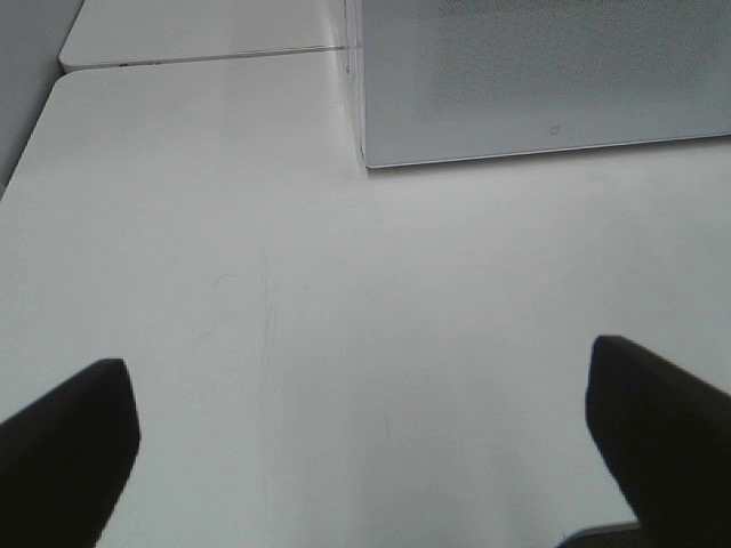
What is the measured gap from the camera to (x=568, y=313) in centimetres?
42.5

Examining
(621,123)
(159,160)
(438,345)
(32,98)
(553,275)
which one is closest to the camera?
(438,345)

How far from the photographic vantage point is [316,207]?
1.674 ft

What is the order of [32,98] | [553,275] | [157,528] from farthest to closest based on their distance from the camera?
[32,98]
[553,275]
[157,528]

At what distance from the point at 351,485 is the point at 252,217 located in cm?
25.1

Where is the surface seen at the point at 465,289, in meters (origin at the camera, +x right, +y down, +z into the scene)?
(0.080, 0.032, 0.443)

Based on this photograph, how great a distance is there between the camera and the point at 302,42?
700 mm

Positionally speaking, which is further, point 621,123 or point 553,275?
point 621,123

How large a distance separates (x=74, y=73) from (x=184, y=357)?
0.437 meters

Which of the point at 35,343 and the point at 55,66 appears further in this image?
the point at 55,66

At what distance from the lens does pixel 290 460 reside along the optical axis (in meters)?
0.360

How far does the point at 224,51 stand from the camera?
691 millimetres

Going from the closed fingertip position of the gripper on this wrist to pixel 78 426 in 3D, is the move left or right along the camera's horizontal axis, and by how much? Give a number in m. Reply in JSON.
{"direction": "left", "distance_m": 0.049}

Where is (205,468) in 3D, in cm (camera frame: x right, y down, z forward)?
(-10.0, 13.9, 35.9)

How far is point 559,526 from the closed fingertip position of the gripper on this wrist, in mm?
270

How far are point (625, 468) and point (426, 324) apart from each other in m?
0.315

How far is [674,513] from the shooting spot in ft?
0.309

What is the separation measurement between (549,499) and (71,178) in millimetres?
493

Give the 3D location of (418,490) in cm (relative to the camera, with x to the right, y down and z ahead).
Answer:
(3.4, 14.7, 34.6)

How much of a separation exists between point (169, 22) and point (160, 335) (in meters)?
0.490

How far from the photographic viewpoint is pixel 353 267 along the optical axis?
1.516 feet

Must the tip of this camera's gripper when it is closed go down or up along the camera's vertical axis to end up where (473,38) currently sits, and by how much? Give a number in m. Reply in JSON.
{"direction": "up", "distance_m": 0.192}

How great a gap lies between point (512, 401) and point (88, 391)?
1.070ft

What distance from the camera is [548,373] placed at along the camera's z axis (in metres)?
0.394

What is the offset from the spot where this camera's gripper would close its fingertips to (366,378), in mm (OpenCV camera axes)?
(2, 59, 276)

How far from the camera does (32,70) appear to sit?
627 mm

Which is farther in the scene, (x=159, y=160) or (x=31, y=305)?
(x=159, y=160)
